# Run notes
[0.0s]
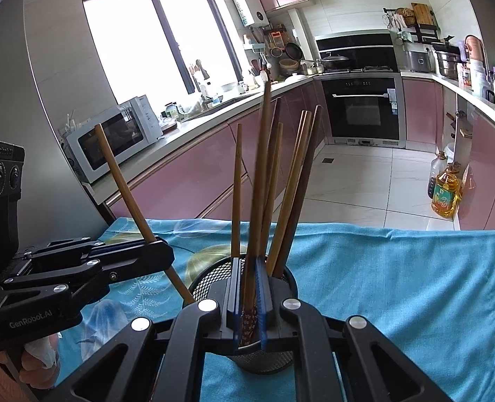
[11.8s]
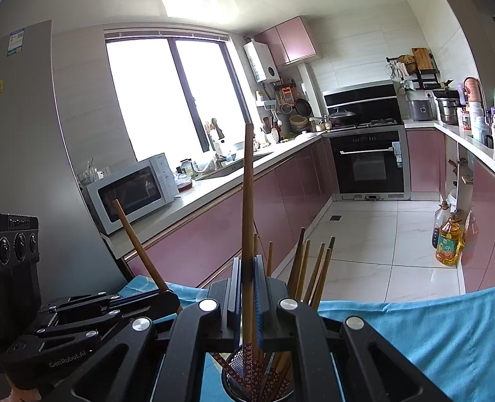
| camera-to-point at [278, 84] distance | 246 centimeters |
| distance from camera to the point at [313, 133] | 214 centimeters |
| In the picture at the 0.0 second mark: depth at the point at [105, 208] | 64 centimeters |
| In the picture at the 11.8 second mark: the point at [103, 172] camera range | 107 centimeters |
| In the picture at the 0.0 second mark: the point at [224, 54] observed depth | 190 centimeters |
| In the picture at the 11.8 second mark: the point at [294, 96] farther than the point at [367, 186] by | 46 centimeters |
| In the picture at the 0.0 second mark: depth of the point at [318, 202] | 150 centimeters |
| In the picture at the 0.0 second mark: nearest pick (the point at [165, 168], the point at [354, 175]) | the point at [165, 168] |
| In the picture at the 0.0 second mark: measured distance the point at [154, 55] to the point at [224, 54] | 88 centimeters |
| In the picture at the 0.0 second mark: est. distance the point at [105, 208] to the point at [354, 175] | 174 centimeters |
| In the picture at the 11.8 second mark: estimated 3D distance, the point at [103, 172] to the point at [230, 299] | 132 centimeters |
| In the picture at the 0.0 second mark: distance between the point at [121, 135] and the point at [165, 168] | 28 centimeters |
